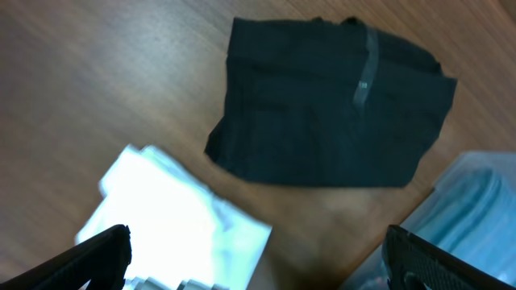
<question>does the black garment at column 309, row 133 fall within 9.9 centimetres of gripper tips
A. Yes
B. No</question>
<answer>B.</answer>
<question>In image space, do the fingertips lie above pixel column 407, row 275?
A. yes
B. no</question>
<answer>A.</answer>
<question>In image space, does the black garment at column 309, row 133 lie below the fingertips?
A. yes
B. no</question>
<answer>B.</answer>
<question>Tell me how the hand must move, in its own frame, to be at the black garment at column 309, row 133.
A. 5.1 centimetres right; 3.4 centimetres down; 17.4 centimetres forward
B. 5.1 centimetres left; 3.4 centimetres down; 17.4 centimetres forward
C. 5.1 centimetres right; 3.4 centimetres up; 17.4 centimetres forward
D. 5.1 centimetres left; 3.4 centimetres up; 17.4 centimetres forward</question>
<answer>A.</answer>
